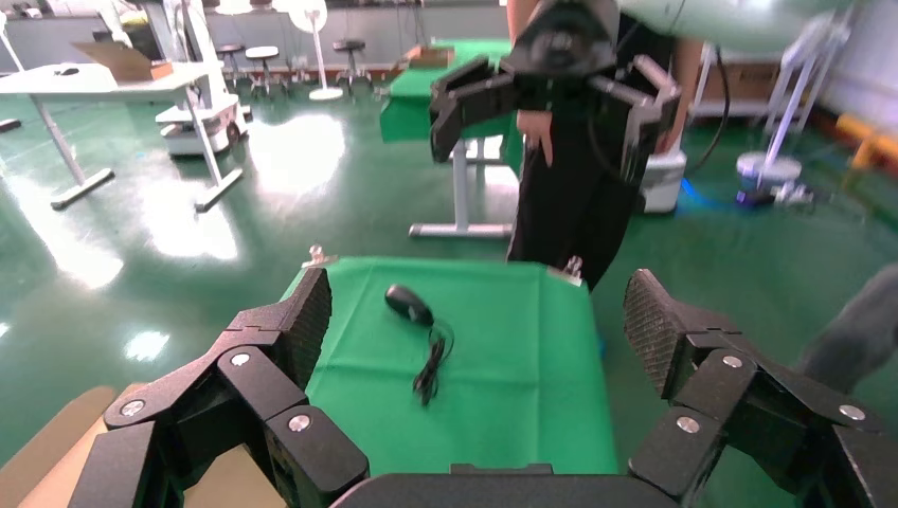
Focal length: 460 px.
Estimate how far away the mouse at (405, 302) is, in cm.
81.3
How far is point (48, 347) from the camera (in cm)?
182.4
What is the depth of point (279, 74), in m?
4.74
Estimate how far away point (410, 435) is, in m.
0.63
